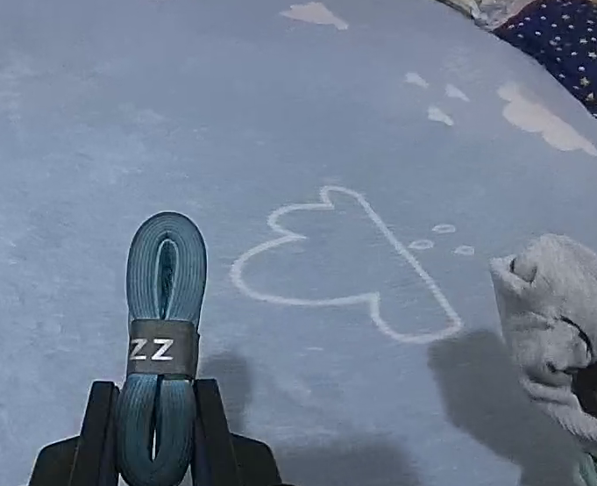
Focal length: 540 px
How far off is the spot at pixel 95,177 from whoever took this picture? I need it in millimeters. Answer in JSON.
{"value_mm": 318}
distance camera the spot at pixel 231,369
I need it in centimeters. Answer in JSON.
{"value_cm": 23.8}
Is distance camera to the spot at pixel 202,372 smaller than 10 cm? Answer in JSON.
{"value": false}
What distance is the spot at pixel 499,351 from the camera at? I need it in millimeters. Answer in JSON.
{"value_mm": 282}
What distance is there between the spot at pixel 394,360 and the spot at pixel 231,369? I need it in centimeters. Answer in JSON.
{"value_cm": 8.3}
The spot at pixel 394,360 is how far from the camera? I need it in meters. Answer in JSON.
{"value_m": 0.263}
